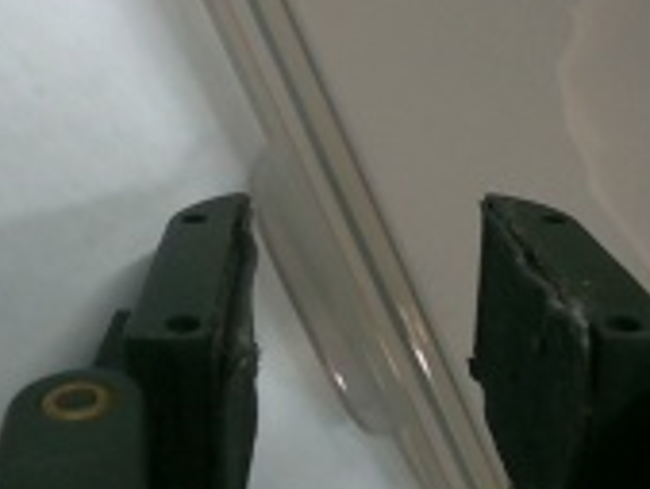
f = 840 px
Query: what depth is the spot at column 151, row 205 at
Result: about 10.3 cm
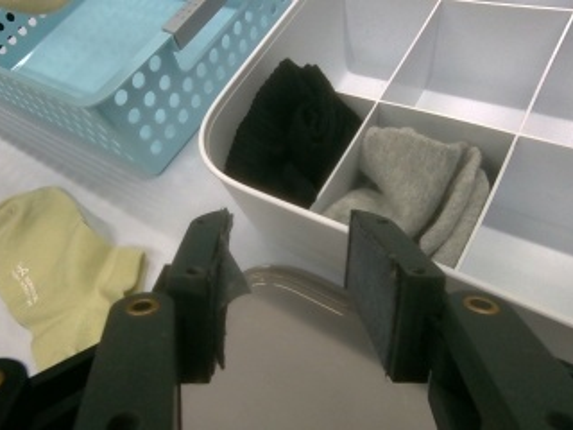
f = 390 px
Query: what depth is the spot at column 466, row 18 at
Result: about 22.1 cm
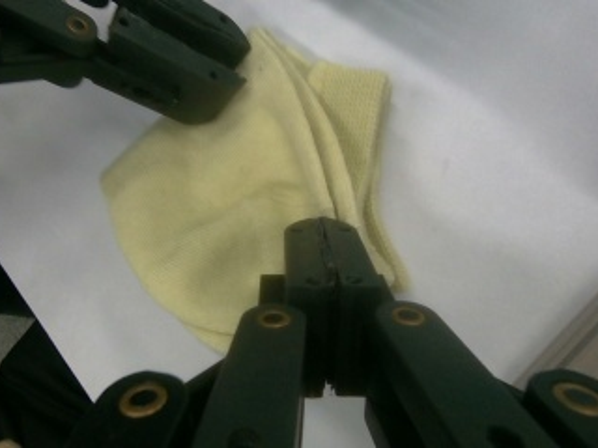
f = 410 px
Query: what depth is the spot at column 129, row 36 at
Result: about 10.3 cm
